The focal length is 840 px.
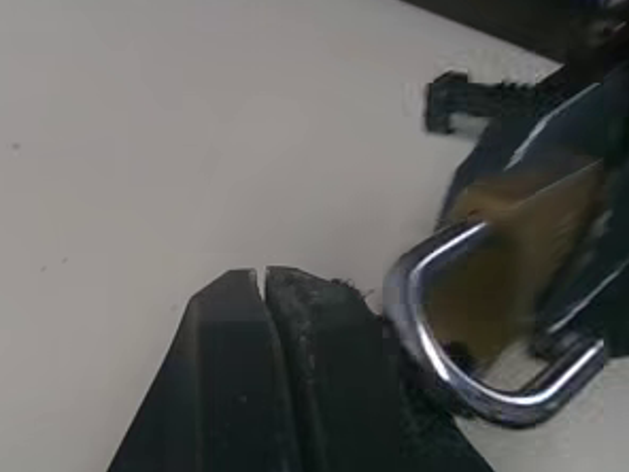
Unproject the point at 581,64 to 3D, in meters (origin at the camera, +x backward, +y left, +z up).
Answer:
(-0.137, -0.041, 0.027)

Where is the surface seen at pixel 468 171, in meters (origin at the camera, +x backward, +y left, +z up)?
(-0.106, -0.019, 0.008)

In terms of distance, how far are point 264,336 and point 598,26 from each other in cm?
9.3

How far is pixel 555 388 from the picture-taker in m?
0.083

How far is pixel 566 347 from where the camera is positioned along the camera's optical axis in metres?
0.086

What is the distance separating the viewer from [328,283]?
87 millimetres

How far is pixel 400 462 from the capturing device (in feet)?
0.216

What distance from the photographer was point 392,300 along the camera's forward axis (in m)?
0.083

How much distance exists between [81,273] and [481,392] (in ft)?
0.519

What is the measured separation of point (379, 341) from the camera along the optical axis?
0.077 metres

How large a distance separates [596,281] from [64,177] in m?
0.193

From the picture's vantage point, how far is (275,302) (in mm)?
83

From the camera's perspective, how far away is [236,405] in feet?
0.223

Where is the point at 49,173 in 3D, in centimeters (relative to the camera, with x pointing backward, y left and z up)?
(-25.1, 8.1, 1.9)

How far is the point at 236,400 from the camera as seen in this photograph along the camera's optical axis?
6.8cm
